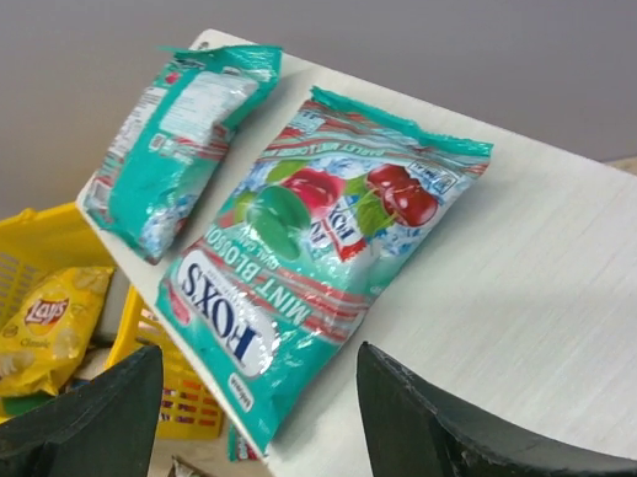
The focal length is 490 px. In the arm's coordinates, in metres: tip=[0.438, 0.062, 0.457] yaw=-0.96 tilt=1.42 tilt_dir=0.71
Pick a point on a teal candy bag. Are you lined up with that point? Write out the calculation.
Teal candy bag: pixel (166, 151)
Going straight down, the gripper lands at: (371, 417)
Gap right in the picture ≈ -0.106 m
Gap up in the picture ≈ 0.185 m
Picture right, in the arm's axes = (cos(yaw), sin(yaw)) = (cos(-0.96), sin(-0.96)) = (0.574, -0.819)
Picture up, in the arm's axes = (-sin(yaw), cos(yaw)) = (0.819, 0.574)
Move = gap right × picture right + gap up × picture up = -0.106 × (0.574, -0.819) + 0.185 × (0.819, 0.574) = (0.091, 0.193) m
Target = tip + move = (0.438, 0.062) + (0.091, 0.193) = (0.529, 0.255) m
Length of the move = √(0.091² + 0.193²) = 0.213 m
Lined up (within 0.02 m)? 0.213 ≥ 0.02, so no
